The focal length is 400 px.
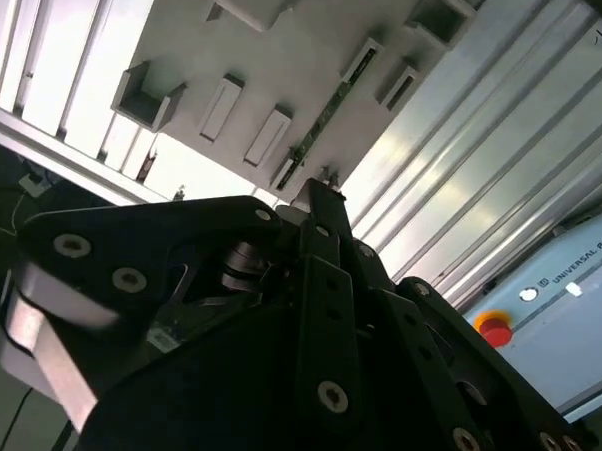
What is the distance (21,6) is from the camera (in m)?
0.305

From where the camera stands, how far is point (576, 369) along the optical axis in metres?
0.453

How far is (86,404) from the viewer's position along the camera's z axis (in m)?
0.065

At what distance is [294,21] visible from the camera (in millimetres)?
299

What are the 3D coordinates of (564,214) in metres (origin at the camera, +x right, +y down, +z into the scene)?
(0.254, -0.011, 0.383)

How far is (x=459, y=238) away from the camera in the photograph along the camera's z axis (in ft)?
1.321

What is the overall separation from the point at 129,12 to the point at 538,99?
33.8 centimetres

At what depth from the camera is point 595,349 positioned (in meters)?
0.437

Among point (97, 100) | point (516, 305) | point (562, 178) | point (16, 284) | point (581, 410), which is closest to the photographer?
point (16, 284)

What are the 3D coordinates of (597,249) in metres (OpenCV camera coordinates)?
(0.271, 0.022, 0.363)

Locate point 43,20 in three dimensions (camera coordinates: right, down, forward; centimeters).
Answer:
(-20.6, -16.4, 31.0)

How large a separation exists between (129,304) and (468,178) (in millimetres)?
356

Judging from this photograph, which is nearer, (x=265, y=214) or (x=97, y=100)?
(x=265, y=214)

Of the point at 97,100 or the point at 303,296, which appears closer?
the point at 303,296

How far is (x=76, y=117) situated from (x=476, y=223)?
0.390 metres

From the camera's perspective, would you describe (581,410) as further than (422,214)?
Yes

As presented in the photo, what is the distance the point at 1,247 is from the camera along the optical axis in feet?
4.671

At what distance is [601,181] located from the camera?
36.5 centimetres

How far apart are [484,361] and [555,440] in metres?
0.022

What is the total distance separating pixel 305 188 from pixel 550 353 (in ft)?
1.375

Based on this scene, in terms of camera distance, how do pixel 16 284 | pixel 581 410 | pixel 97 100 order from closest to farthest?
pixel 16 284, pixel 97 100, pixel 581 410

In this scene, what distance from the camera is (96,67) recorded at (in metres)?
0.327

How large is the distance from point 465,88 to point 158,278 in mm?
322
